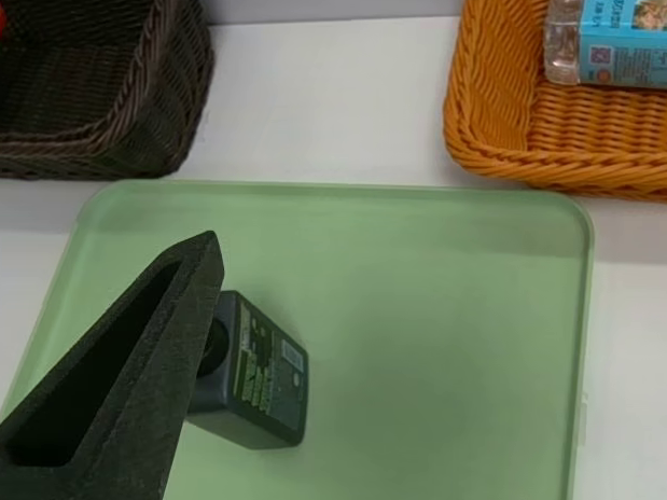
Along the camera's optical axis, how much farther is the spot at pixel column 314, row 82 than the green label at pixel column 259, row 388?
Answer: 19.3 centimeters
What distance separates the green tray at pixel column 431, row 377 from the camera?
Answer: 41.9 centimeters
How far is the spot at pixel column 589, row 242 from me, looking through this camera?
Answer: 41.7 centimeters
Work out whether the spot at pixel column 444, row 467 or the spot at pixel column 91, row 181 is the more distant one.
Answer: The spot at pixel column 91, row 181
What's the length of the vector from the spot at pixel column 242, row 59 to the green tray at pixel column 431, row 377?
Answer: 32.9 centimeters
